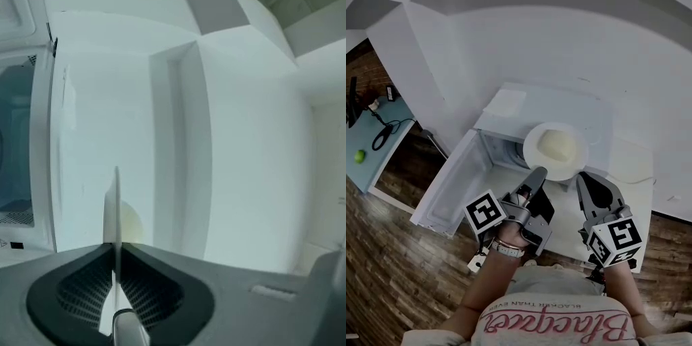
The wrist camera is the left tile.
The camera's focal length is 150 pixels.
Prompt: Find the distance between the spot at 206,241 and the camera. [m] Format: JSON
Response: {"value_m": 0.579}

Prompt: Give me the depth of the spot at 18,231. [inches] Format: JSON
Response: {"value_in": 5.2}

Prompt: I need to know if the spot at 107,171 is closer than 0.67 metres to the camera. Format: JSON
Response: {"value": true}

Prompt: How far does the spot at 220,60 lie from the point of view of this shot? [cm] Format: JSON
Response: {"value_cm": 59.2}

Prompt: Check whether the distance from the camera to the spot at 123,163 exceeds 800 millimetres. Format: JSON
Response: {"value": false}

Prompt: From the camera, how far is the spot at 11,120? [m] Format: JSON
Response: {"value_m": 0.258}

